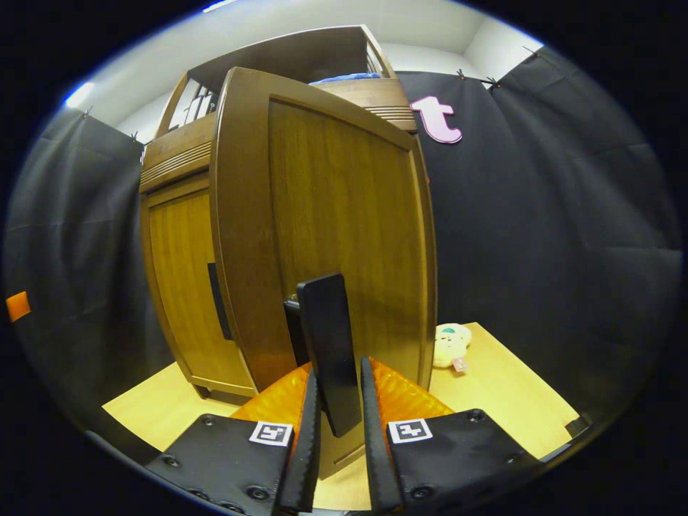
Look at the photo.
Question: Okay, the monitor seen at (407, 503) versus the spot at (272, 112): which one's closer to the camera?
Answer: Not in frame.

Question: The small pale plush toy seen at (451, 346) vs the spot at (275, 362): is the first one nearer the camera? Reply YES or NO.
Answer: NO.

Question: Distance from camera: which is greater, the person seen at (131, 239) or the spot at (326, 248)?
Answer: Person not found.

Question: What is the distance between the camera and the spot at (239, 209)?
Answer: About 121 millimeters.

